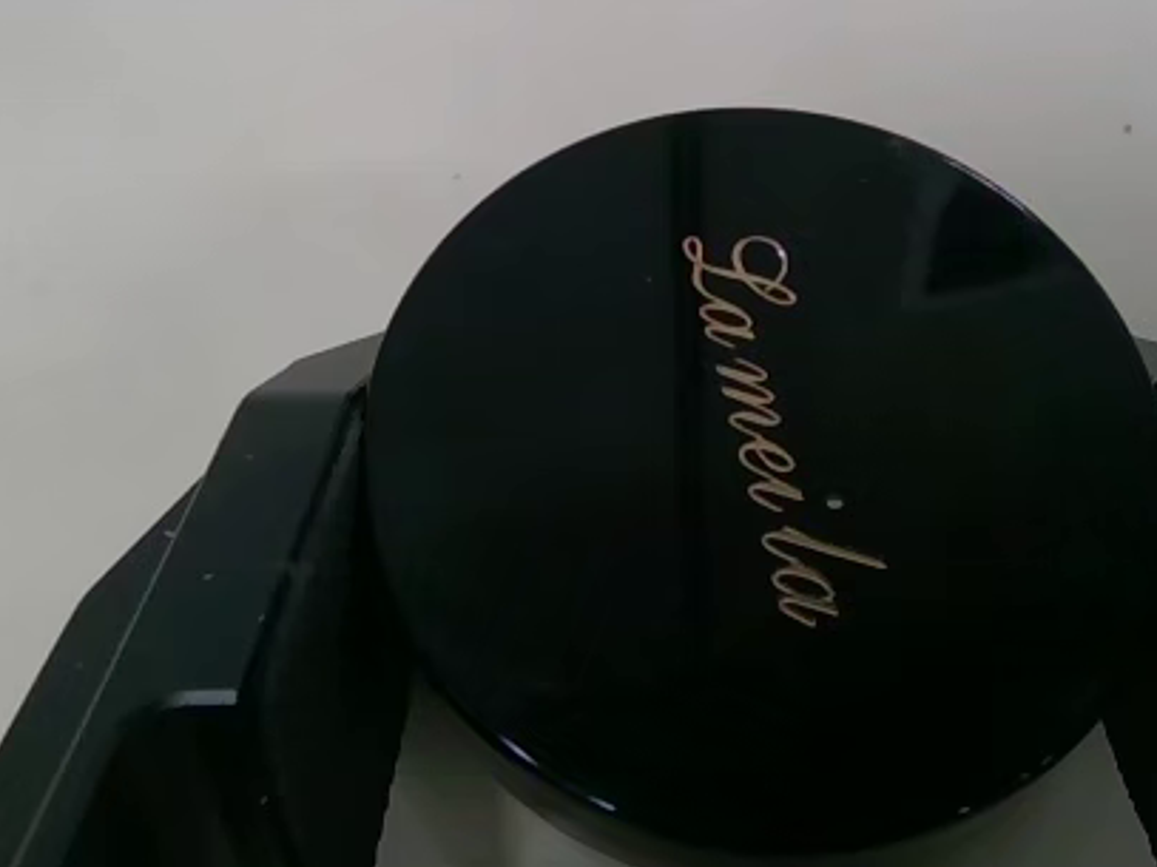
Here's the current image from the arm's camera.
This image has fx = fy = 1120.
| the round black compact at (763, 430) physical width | 0.050m |
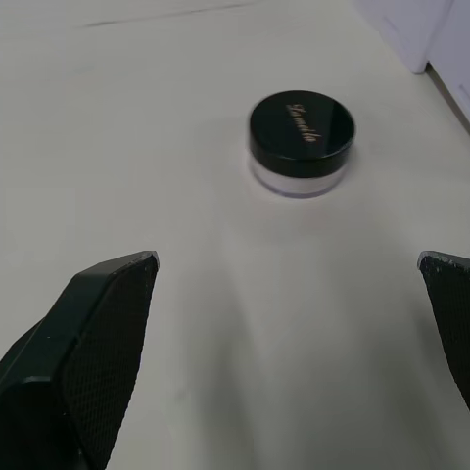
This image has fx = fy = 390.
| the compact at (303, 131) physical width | 0.048m |
